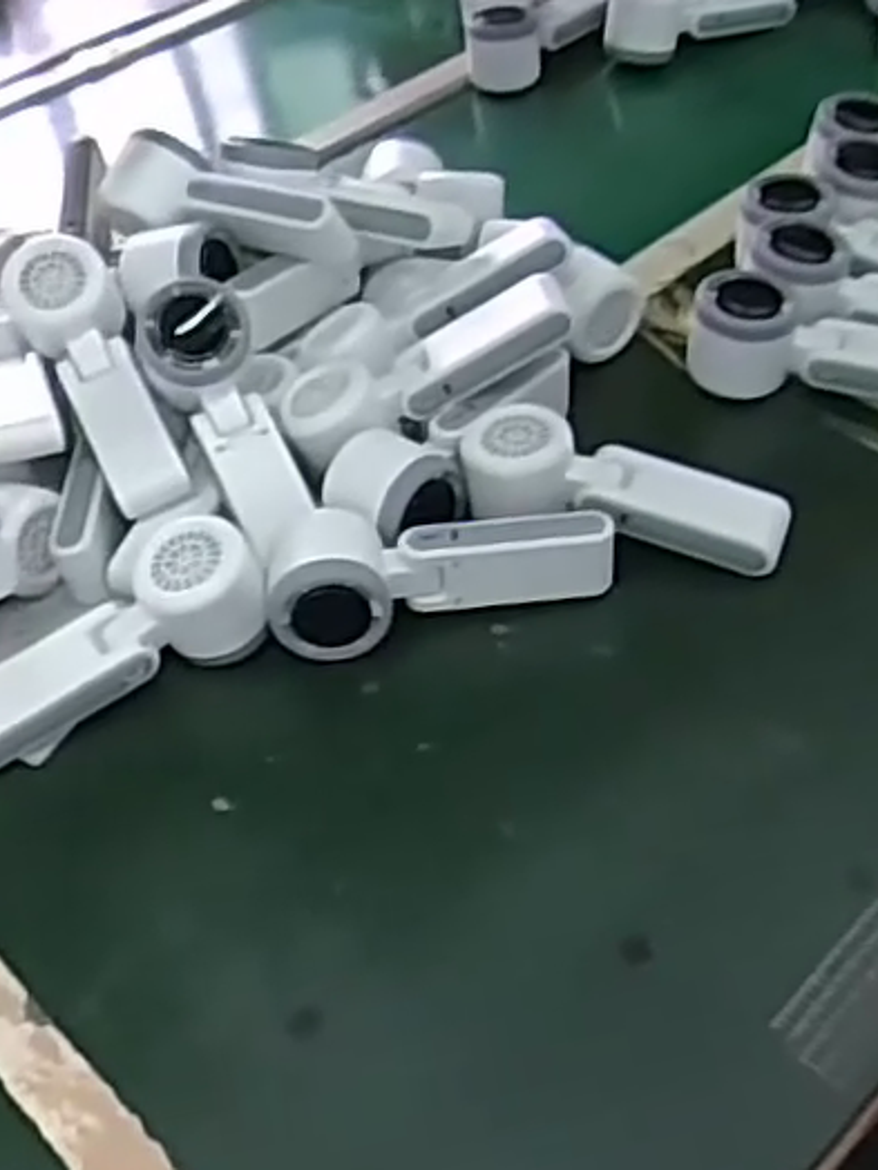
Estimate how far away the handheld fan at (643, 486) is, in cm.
70.3
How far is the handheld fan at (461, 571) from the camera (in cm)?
67.3
